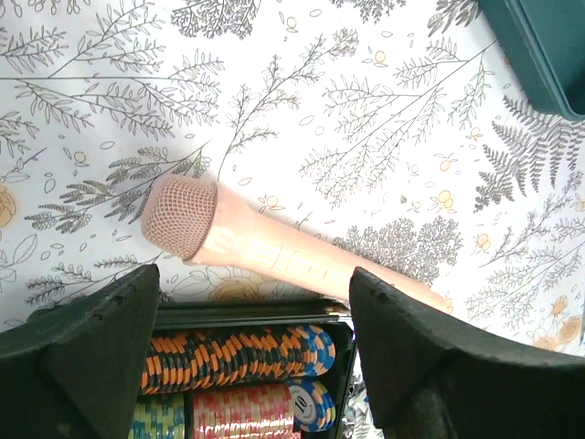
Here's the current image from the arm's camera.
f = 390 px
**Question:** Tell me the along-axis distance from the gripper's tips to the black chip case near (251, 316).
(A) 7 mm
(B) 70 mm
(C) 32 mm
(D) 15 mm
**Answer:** C

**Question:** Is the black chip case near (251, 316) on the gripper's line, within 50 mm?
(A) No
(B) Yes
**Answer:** A

